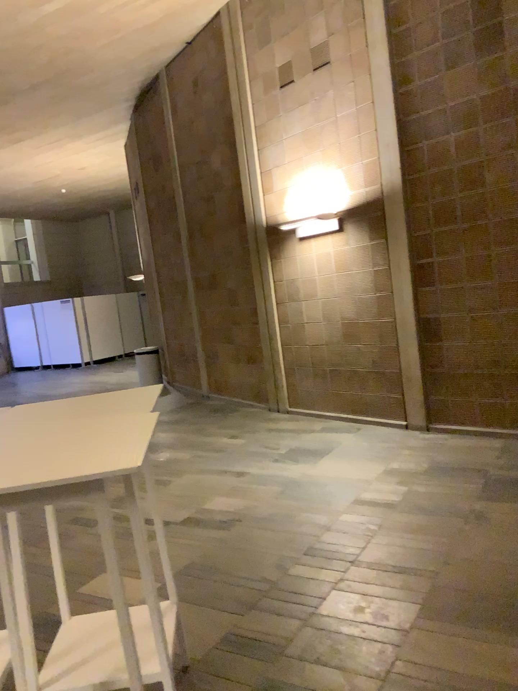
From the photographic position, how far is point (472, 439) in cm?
491

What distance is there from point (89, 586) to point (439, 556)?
71.1 inches

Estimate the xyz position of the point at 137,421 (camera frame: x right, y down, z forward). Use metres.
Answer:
(-0.34, 0.24, 1.64)

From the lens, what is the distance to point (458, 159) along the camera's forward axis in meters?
4.85

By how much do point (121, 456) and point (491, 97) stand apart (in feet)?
14.7

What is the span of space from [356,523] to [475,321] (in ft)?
7.45

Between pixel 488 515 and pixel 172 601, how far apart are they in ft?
6.91

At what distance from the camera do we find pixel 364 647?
235 centimetres

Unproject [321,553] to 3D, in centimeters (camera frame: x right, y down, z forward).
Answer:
(35, 121, 321)

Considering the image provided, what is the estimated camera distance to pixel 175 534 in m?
3.71

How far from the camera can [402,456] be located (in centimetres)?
469

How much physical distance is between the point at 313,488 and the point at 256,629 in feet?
5.61

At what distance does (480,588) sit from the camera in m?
2.68

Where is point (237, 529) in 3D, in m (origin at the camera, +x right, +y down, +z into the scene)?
(-0.13, 1.23, 3.67)

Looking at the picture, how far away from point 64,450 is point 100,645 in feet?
3.47

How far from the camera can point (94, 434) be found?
1543 millimetres

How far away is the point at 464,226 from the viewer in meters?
4.89

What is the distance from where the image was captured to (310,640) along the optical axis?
2455mm
